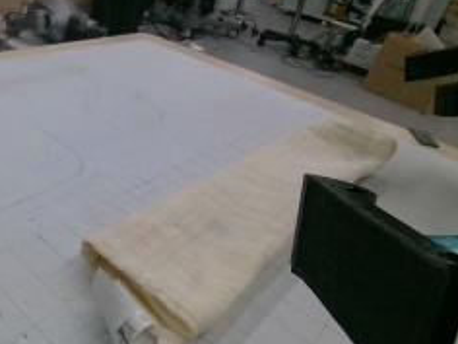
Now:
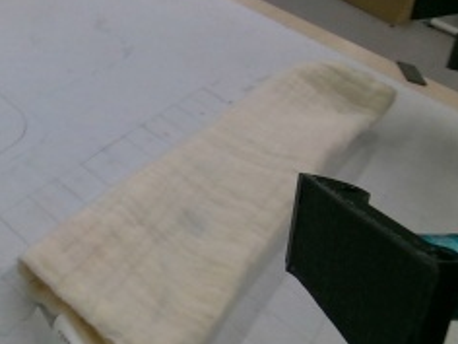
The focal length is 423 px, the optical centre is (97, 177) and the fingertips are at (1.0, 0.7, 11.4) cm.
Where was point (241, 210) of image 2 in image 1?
[259, 221]
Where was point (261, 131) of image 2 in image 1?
[275, 168]
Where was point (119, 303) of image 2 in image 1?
[161, 275]
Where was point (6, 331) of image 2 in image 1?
[72, 297]
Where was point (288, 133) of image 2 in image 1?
[299, 170]
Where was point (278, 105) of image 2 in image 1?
[291, 152]
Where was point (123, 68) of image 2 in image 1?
[159, 128]
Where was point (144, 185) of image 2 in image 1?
[179, 200]
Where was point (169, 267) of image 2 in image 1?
[200, 256]
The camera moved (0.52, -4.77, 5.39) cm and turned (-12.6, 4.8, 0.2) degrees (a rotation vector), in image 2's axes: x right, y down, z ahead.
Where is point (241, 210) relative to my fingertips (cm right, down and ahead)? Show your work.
In image 1: (259, 221)
Lens distortion: small
Corrected for the turn = (259, 221) rotated by (12.6, -4.8, -0.2) degrees = (220, 127)
Parallax in y = 127 − 210 = -83 px
Pixels from centre = 127 − 177 = -50 px
Depth = (focal length × move down − pixels from centre × move ahead) ÷ parallax = (423 × (-4.77) − (-50) × 5.39) ÷ (-83) = (-2017.71 − (-269.5)) ÷ (-83) = -1748.21 ÷ (-83) = 21.1 cm
Right of the camera = (x − centre x) × depth ÷ focal length = (241 − 97) × 21.1 ÷ 423 = 7.2 cm
Down from the camera = (y − centre y) × depth ÷ focal length = (210 − 177) × 21.1 ÷ 423 = 1.6 cm
From the fingertips = (right, down, depth) − fingertips = (7.2, 1.6, 21.1) − (1.0, 0.7, 11.4) = (6.2, 0.9, 9.7) cm
Would the fingertips close on that exact spot? no
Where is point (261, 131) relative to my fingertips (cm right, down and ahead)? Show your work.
In image 1: (275, 168)
Lens distortion: small
Corrected for the turn = (275, 168) rotated by (12.6, -4.8, -0.2) degrees = (239, 74)
Parallax in y = 74 − 131 = -57 px
Pixels from centre = 74 − 177 = -103 px
Depth = (focal length × move down − pixels from centre × move ahead) ÷ parallax = (423 × (-4.77) − (-103) × 5.39) ÷ (-57) = (-2017.71 − (-555.17)) ÷ (-57) = -1462.54 ÷ (-57) = 25.7 cm
Right of the camera = (x − centre x) × depth ÷ focal length = (261 − 97) × 25.7 ÷ 423 = 10.0 cm
Down from the camera = (y − centre y) × depth ÷ focal length = (131 − 177) × 25.7 ÷ 423 = -2.8 cm
From the fingertips = (right, down, depth) − fingertips = (10.0, -2.8, 25.7) − (1.0, 0.7, 11.4) = (9.0, -3.5, 14.3) cm
Would the fingertips close on that exact spot? no
